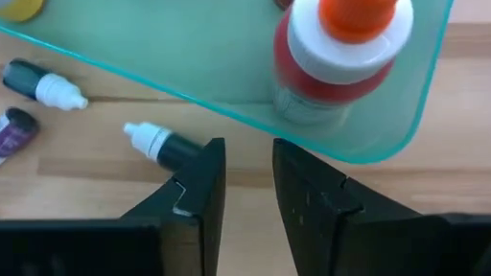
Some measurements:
> In the wrist camera image, does the green tray at pixel column 171, row 27 need to be moved right or left to be at the purple-labelled bottle at pixel column 12, row 131?
left
> The gripper should line up with the green tray at pixel column 171, row 27. Does that mean moving down or up in the image?
up
> quick one: in the image, would the green tray at pixel column 171, row 27 go down or up to get to the purple-labelled bottle at pixel column 12, row 131?
down
